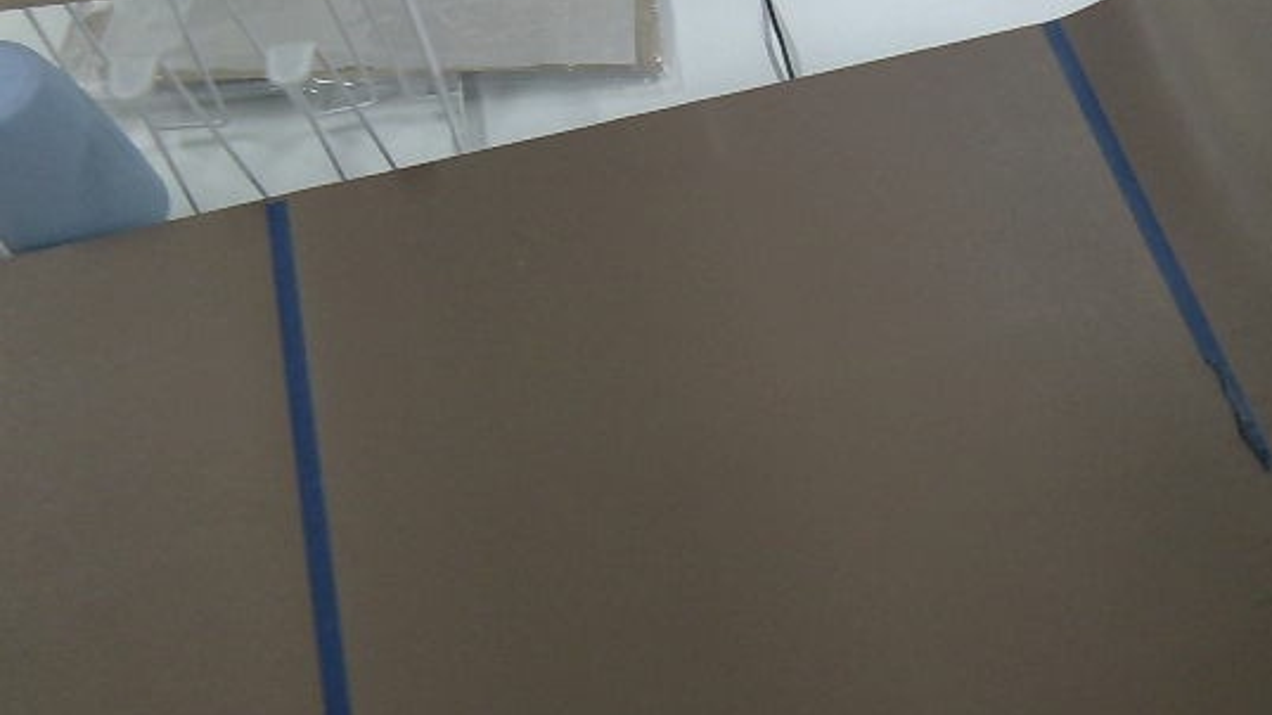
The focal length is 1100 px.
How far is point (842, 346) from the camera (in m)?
0.51
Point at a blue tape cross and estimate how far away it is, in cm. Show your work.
Location: (1123, 174)
Edges: (1049, 25), (1271, 470)
Apparent size = sqrt((1271 - 1049)**2 + (470 - 25)**2) = 497 px
Physical size ~ 25.5 cm
Distance = focal length * physical size / apparent size = 1100 * 25.5 / 497 = 56.4 cm
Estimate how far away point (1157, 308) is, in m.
0.52
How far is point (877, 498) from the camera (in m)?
0.48
